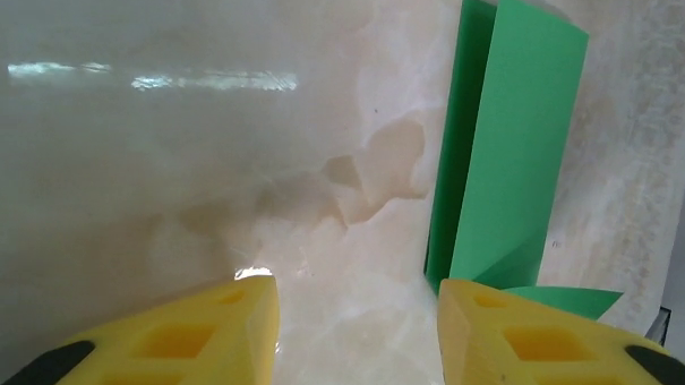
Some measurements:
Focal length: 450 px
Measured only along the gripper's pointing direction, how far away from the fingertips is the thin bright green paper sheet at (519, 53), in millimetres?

The thin bright green paper sheet at (519, 53) is 83 millimetres ahead.

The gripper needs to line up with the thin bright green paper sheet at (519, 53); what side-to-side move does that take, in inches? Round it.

2 inches to the right.

